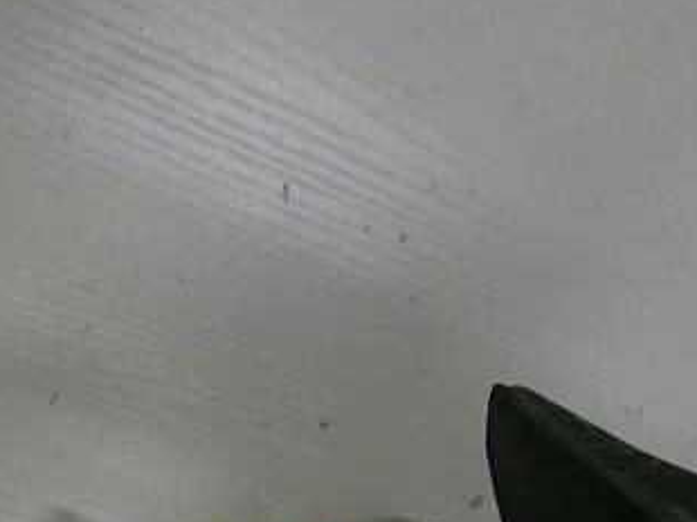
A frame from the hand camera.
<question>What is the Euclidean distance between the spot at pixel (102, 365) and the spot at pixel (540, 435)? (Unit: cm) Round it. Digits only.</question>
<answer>14</answer>
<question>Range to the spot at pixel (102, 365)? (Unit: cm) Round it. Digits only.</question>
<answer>23</answer>
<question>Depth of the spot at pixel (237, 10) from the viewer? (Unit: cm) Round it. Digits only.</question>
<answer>24</answer>
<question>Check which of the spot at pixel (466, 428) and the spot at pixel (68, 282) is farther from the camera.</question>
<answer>spot at pixel (466, 428)</answer>
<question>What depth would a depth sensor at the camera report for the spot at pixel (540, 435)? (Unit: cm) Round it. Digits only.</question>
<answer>13</answer>
